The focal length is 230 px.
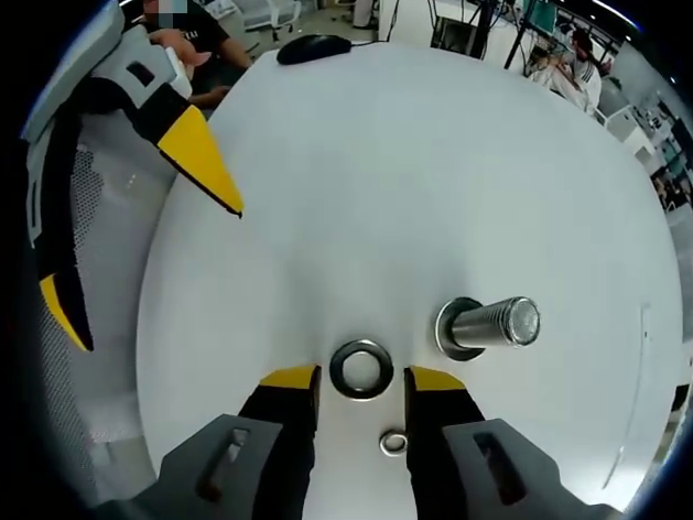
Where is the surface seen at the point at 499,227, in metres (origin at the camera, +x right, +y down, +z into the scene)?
(0.109, -0.024, 0.141)

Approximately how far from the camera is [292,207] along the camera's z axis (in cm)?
15.2

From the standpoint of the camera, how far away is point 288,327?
127 millimetres

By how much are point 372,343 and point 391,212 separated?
82 millimetres

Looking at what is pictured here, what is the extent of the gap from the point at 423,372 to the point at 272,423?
2.64 inches

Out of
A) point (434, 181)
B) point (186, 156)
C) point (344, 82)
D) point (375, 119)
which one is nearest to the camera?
point (186, 156)

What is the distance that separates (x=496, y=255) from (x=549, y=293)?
0.057 m

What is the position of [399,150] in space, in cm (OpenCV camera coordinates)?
(4.1, -8.6, 16.5)

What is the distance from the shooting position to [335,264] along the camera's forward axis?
138 mm

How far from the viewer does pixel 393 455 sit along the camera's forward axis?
9.9 cm

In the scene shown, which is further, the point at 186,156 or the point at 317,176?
the point at 317,176

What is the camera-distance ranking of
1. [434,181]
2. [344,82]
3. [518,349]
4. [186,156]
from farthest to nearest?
[344,82]
[434,181]
[518,349]
[186,156]

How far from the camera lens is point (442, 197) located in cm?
15.0

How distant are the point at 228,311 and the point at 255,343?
0.027 meters

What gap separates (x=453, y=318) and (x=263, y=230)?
0.127m

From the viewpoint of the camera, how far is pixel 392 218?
5.74 inches

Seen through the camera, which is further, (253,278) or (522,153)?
(522,153)

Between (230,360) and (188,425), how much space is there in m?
0.072

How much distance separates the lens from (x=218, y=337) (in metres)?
0.127

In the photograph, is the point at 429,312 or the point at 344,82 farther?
the point at 344,82

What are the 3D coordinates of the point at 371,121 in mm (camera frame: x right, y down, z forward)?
(21, -121, 177)

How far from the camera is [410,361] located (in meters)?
0.118

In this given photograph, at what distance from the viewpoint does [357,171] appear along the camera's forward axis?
15.9 cm
